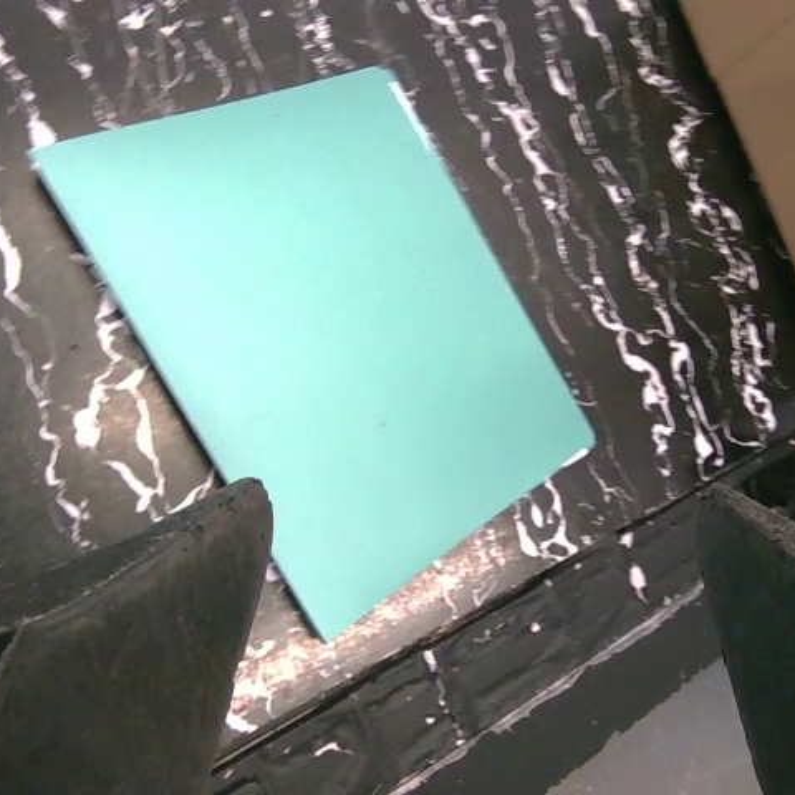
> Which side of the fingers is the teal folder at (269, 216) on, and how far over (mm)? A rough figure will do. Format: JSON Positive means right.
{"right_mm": -135}
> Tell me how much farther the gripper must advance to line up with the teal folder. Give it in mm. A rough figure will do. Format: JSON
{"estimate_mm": 289}
